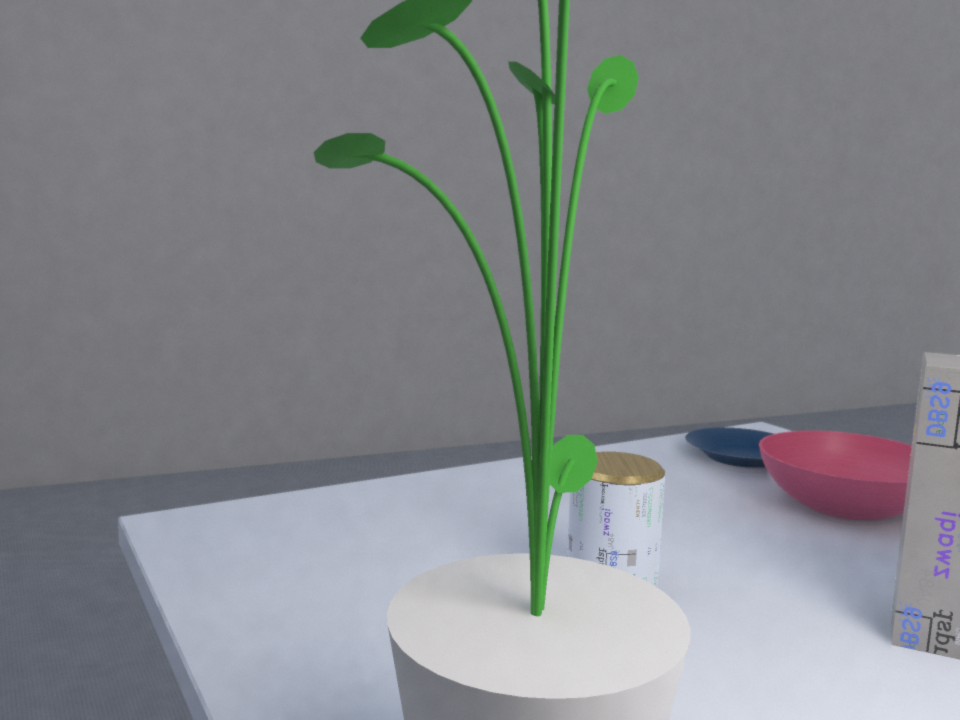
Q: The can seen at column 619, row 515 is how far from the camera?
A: About 0.66 m.
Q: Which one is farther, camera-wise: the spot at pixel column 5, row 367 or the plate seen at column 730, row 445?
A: The spot at pixel column 5, row 367.
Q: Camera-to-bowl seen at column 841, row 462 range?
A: About 1.00 m.
